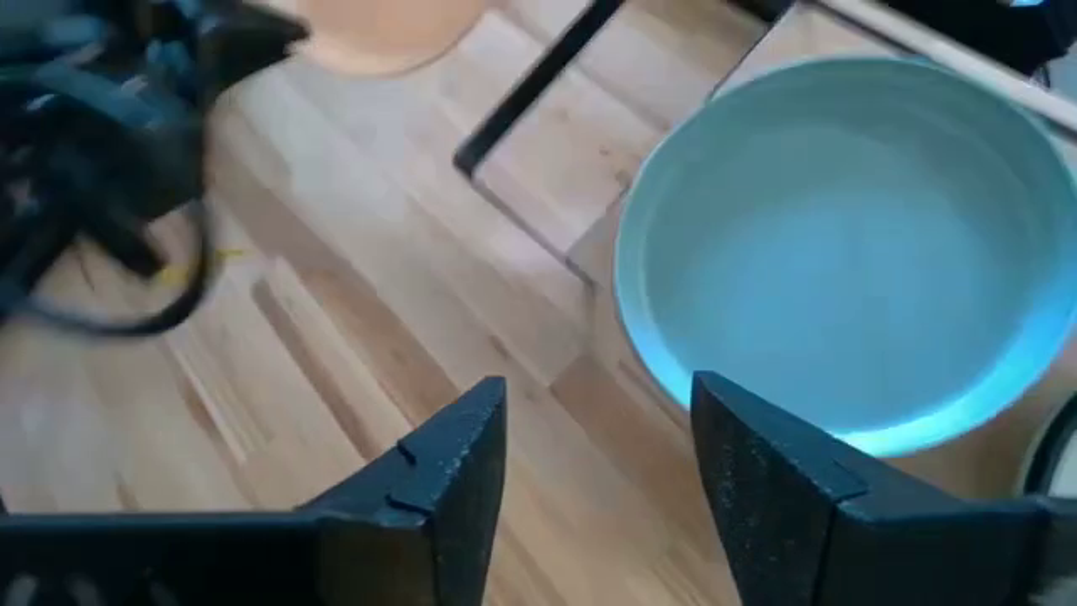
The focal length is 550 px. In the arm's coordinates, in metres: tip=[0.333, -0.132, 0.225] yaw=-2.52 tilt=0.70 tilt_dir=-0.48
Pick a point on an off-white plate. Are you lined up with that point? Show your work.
Off-white plate: pixel (847, 261)
Spot straight below the gripper: (707, 429)
Error right in the image: about 0.075 m
Error up in the image: about 0.074 m
Image right, in the arm's axes = (cos(yaw), sin(yaw)) = (cos(-2.52), sin(-2.52)) = (-0.813, -0.582)
Image up, in the arm's axes = (-sin(yaw), cos(yaw)) = (0.582, -0.813)
Move = error right * image right + error up * image up = 0.075 * (-0.813, -0.582) + 0.074 * (0.582, -0.813) = (-0.018, -0.104) m
Goal = tip + move = (0.333, -0.132) + (-0.018, -0.104) = (0.315, -0.236) m
Distance to move = sqrt((-0.018)^2 + (-0.104)^2) = 0.106 m
Lined up (within 0.02 m)? 0.106 >= 0.02, so no
